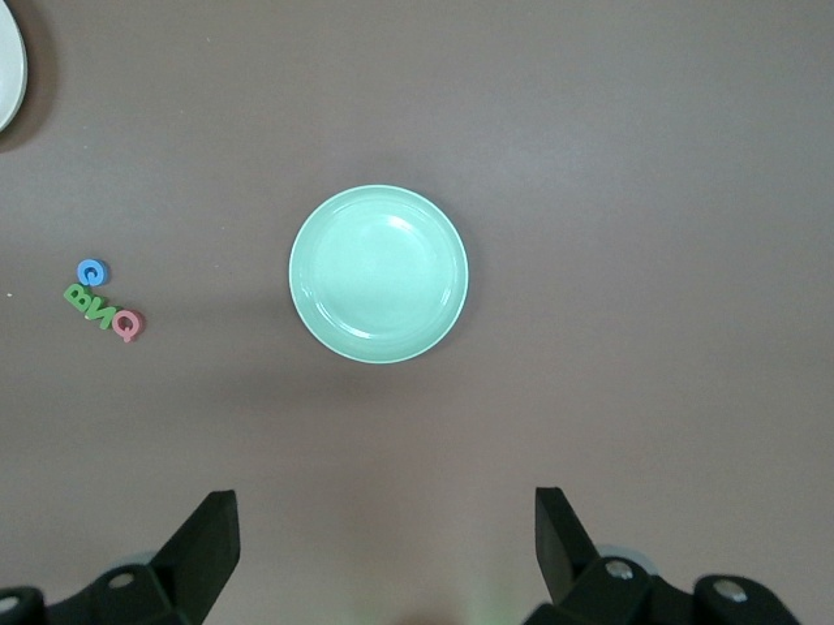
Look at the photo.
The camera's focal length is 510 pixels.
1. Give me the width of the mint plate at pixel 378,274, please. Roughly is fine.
I'd put it at 20 centimeters.
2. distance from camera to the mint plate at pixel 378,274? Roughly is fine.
About 58 centimeters.
